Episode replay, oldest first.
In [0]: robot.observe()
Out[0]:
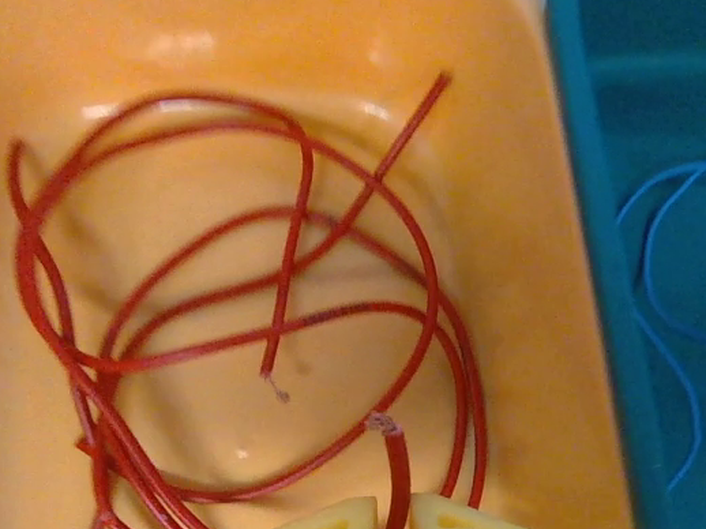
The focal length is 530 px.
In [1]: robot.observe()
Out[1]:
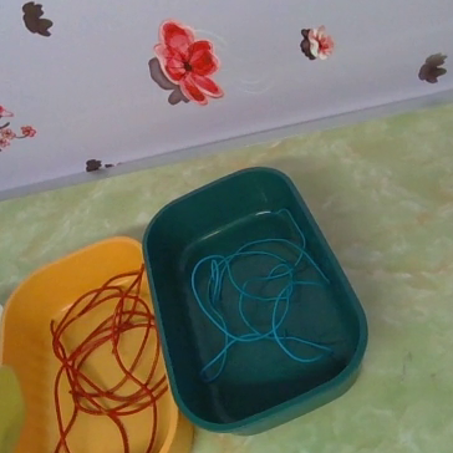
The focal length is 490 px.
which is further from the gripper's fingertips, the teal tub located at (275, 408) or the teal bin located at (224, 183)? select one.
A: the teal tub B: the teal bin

B

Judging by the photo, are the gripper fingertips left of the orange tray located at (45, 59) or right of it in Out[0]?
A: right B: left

A

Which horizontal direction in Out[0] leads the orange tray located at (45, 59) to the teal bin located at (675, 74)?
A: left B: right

B

